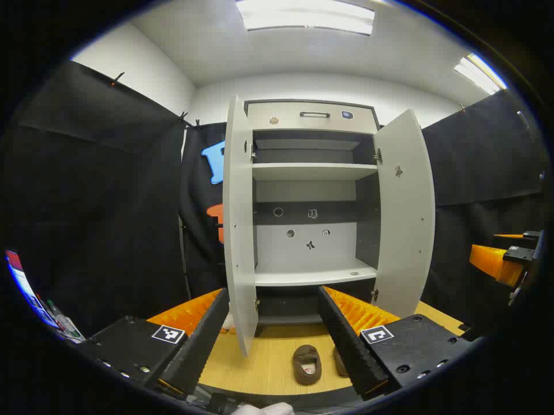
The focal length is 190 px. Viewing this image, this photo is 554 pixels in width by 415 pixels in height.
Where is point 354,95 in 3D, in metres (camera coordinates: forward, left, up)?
(1.524, -0.823, 1.385)

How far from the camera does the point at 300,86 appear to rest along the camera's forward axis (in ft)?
5.172

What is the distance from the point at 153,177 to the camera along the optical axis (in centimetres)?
87.4

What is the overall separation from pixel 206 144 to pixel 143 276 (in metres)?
1.067

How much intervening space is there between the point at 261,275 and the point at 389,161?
0.669 m

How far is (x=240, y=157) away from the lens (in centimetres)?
44.1

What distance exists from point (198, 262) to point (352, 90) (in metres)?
2.401

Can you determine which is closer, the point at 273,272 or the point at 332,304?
the point at 332,304

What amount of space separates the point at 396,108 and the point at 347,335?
7.830 ft

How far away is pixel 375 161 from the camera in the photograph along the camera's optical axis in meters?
0.637

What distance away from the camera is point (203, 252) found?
1165 millimetres

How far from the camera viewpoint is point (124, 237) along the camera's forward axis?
677mm

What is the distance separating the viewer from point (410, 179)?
43.4 centimetres

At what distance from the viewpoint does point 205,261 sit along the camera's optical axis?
3.861 feet

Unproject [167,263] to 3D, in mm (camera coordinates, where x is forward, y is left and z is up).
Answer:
(957, 682, -393)

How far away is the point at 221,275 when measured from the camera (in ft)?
3.863

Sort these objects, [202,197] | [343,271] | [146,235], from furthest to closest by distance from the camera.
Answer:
[202,197]
[146,235]
[343,271]

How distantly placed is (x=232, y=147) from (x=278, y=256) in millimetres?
676

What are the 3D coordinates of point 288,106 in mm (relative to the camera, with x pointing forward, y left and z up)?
(642, -43, 460)

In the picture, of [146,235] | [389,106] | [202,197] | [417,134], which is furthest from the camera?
[389,106]

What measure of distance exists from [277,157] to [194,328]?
34.84 inches

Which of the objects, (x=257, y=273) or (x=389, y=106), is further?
(x=389, y=106)

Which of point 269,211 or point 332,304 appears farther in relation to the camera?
point 269,211
